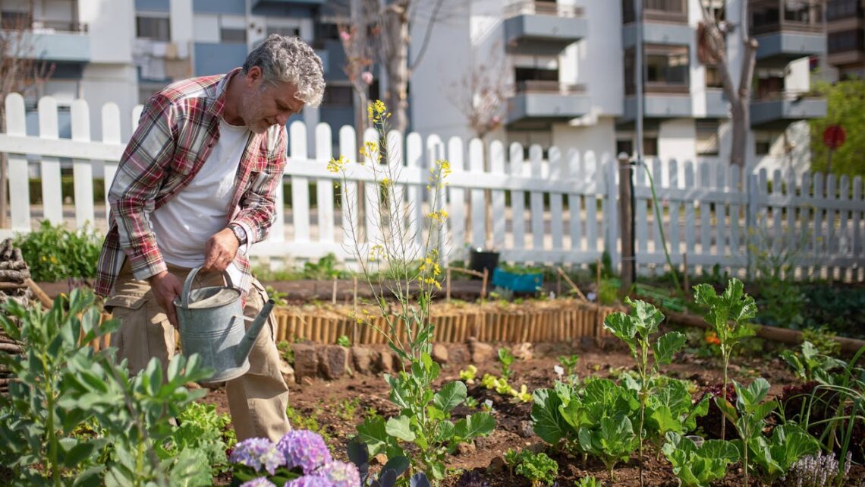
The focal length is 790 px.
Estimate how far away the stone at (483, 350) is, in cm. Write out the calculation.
Opposite edges: (469, 351), (495, 351)
Actual span ≈ 14.6 cm
Span in the image = 495 - 469 = 26 px
Depth = focal length · actual span / span in the image = 790 · 14.6 / 26 = 443.6 cm
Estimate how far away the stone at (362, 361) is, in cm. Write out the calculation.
Opposite edges: (362, 346), (362, 373)
Actual span ≈ 14.3 cm
Span in the image = 373 - 346 = 27 px
Depth = focal length · actual span / span in the image = 790 · 14.3 / 27 = 418.4 cm
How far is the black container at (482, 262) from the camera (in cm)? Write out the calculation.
Opposite edges: (469, 263), (498, 263)
Actual span ≈ 23.4 cm
Span in the image = 498 - 469 = 29 px
Depth = focal length · actual span / span in the image = 790 · 23.4 / 29 = 637.4 cm
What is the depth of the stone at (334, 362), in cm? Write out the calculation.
Opposite edges: (333, 345), (333, 379)
Actual span ≈ 17.7 cm
Span in the image = 379 - 345 = 34 px
Depth = focal length · actual span / span in the image = 790 · 17.7 / 34 = 411.3 cm
